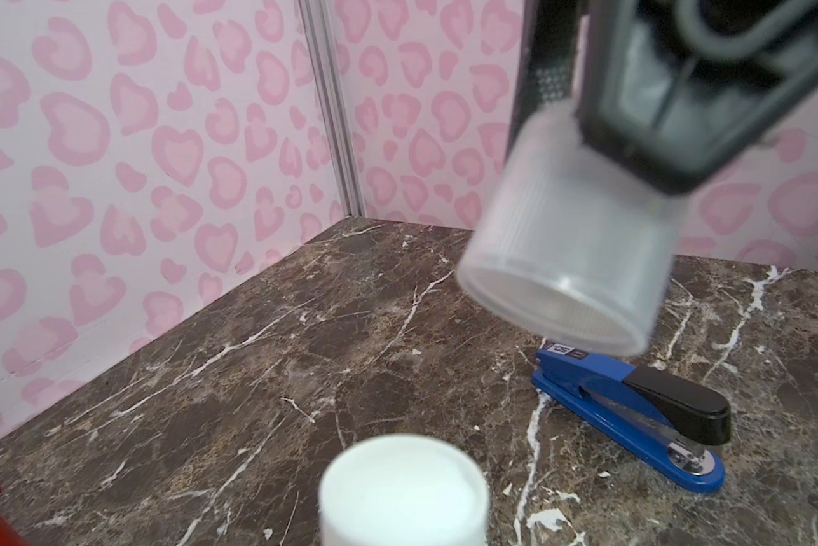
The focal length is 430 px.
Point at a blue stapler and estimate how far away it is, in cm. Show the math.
Pixel: (659, 413)
Edges: (619, 443), (652, 368)
Apparent size = √((652 − 619)² + (443 − 368)²) = 82 px
True size ≈ 6.0 cm
Depth = focal length × true size ÷ apparent size = 430 × 6.0 ÷ 82 = 31.5 cm
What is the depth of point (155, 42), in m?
0.543
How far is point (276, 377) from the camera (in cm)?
46.1
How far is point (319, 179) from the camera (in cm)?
79.7
